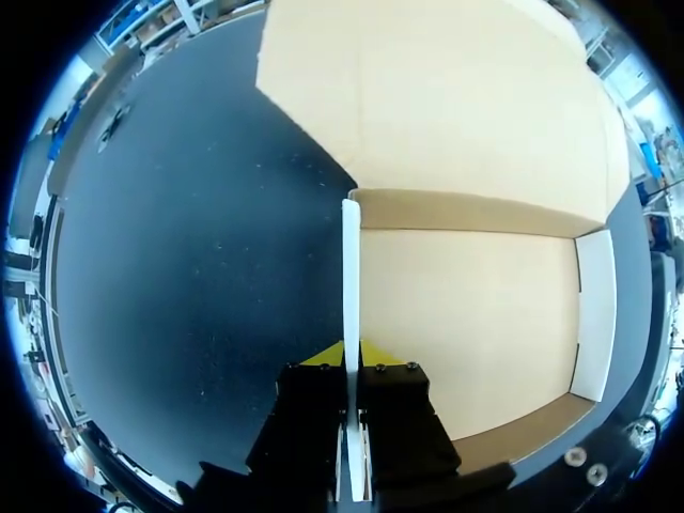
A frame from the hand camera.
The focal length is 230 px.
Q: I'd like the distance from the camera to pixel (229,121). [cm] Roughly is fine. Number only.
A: 13
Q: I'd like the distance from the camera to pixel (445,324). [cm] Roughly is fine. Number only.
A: 12
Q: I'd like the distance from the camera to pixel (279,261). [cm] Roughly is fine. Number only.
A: 12
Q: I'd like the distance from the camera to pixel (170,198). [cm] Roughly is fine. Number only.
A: 13
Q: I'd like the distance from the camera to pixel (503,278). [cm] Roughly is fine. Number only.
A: 12
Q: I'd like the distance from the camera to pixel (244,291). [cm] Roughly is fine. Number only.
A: 12
